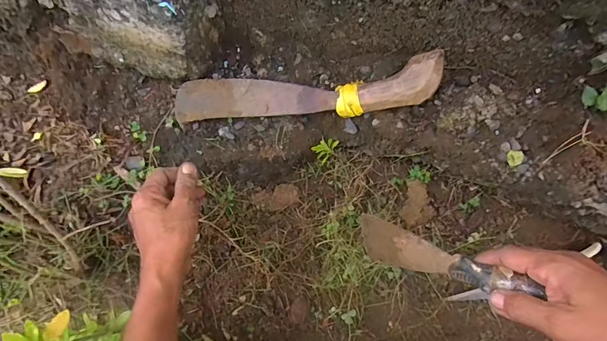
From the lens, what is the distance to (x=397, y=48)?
16.00 inches

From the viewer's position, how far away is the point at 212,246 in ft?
1.631

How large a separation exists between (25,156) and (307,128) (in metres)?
0.415

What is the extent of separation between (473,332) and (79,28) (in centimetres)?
63.4

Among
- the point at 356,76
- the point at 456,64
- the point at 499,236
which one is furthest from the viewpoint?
the point at 499,236

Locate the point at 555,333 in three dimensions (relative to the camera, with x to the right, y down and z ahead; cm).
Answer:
(18.3, 11.8, 27.3)

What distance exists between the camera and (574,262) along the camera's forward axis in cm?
28.6

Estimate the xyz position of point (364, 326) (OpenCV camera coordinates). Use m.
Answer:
(0.075, 0.193, 0.466)

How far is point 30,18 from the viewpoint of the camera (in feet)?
1.553

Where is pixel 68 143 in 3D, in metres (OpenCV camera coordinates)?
(-0.337, -0.039, 0.539)

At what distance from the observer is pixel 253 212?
50.9cm

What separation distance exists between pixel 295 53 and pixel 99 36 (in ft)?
0.831

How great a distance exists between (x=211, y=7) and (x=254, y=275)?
1.078 ft

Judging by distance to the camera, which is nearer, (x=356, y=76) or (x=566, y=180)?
(x=566, y=180)

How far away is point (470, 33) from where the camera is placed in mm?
356

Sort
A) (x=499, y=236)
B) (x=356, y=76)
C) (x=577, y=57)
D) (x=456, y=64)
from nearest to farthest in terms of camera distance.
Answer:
1. (x=577, y=57)
2. (x=456, y=64)
3. (x=356, y=76)
4. (x=499, y=236)

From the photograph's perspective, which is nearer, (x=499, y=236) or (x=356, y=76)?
(x=356, y=76)

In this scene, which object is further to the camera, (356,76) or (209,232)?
(209,232)

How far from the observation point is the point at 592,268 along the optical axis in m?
0.283

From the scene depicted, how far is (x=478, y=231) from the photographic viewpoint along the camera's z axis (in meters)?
0.488

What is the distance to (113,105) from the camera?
20.87 inches

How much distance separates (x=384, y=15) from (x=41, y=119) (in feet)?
1.661

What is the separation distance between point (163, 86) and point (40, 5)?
169 millimetres
